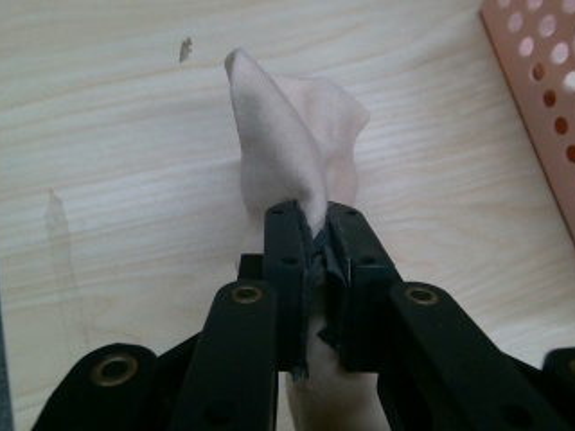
Operator: how far is it the point at (99, 160) to the cloth at pixel (297, 135)
Robot: 131 mm
Operator: Which one is closer up, the point at (496, 189) or the cloth at pixel (297, 135)?
Robot: The cloth at pixel (297, 135)
Operator: What depth would a depth sensor at the camera report for the point at (430, 85)?
Robot: 220 mm
Operator: Estimate the true distance between the point at (405, 83) and the point at (74, 151).
Robot: 182 mm
Operator: Now determine: the point at (335, 211) or the point at (74, 151), which is farther from the camera?
Robot: The point at (74, 151)
Operator: What's the depth of the point at (99, 160) in this frame?
Robot: 198 mm
